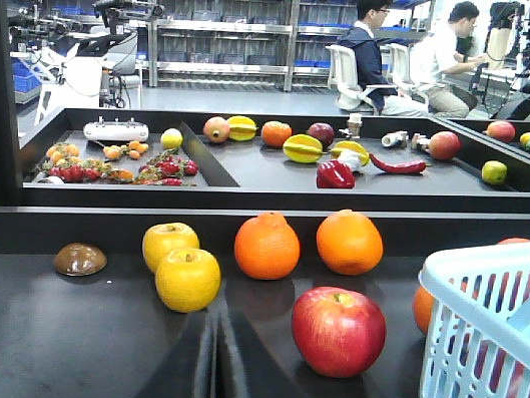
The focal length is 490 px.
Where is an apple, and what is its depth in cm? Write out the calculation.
Pixel: (338, 323)
Edge pixels: (293, 332), (385, 332)
Span in pixels = 385 - 293 = 92 px
Actual span ≈ 9.3 cm
Distance from the camera = focal length × actual span / span in pixels = 490 × 9.3 / 92 = 49.5 cm
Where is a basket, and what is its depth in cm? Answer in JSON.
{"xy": [484, 370], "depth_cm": 39.6}
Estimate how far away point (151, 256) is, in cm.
68.7
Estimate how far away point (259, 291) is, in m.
0.694
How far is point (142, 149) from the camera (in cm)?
130.6
